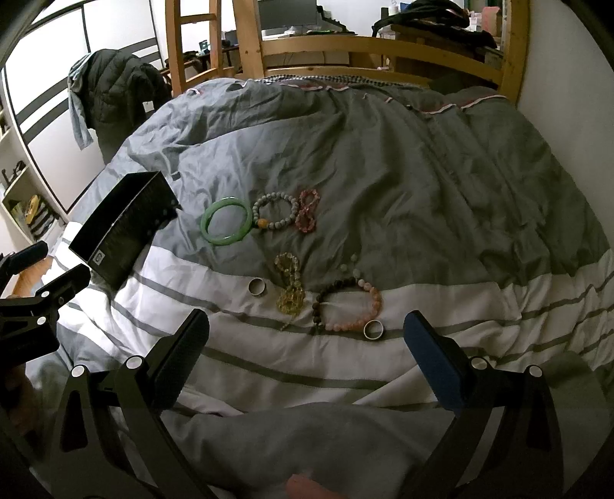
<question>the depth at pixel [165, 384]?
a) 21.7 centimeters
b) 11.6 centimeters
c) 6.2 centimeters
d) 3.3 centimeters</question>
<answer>c</answer>
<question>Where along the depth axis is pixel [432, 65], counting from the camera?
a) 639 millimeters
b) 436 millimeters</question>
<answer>a</answer>
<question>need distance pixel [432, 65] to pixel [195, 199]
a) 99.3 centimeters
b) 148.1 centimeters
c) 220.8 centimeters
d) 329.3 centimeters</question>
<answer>a</answer>
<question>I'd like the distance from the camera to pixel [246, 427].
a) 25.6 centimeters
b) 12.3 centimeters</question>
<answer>b</answer>
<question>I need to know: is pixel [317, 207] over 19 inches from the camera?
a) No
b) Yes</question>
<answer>a</answer>
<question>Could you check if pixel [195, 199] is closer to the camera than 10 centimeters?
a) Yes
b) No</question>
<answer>b</answer>
